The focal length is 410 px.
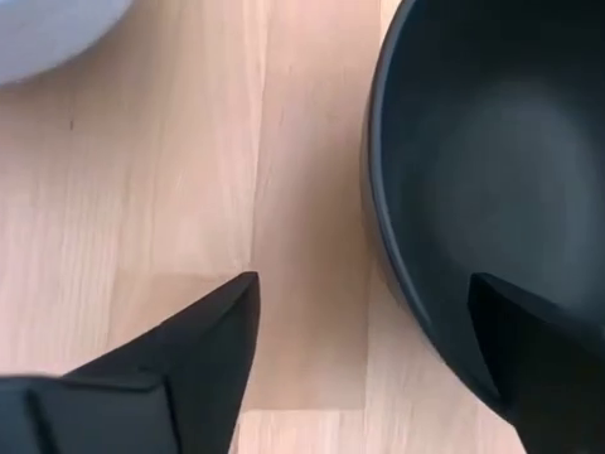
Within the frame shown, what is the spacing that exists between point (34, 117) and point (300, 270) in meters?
0.112

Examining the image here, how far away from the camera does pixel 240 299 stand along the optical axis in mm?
90

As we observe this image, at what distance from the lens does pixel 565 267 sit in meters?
0.147

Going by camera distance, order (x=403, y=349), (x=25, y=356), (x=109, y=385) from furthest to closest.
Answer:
1. (x=403, y=349)
2. (x=25, y=356)
3. (x=109, y=385)

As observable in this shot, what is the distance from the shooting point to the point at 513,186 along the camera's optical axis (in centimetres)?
15.8

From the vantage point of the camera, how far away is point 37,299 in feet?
0.467

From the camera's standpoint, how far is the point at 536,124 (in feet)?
0.523

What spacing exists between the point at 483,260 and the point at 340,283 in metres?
0.055

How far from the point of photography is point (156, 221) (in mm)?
152

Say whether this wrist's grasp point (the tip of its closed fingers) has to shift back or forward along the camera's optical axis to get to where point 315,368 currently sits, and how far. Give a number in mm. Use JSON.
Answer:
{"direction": "forward", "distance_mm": 47}

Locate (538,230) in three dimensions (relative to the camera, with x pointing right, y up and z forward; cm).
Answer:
(9.2, -0.1, 15.4)

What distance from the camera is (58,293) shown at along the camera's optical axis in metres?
0.144

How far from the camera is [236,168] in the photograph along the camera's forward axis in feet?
0.523

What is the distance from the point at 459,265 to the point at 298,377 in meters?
0.074

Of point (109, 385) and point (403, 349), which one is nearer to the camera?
point (109, 385)

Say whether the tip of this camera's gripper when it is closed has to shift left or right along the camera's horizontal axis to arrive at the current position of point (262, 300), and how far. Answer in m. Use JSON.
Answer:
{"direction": "left", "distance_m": 0.030}

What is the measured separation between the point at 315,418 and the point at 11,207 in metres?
0.133

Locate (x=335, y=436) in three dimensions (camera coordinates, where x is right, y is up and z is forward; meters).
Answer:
(0.013, -0.080, 0.154)

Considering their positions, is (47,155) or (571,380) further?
(47,155)

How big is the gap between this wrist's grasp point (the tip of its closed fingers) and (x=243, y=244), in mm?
62

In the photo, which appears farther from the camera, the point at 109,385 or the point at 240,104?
the point at 240,104

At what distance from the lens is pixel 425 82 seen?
13.6 centimetres

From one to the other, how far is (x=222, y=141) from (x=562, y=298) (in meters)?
0.139

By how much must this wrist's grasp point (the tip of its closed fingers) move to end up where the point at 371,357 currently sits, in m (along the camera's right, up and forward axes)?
(0.012, -0.033, 0.051)

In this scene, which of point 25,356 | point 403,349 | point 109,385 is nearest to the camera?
point 109,385

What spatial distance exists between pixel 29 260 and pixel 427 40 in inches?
5.94

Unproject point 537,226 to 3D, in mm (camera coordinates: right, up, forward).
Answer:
(92, 0, 155)
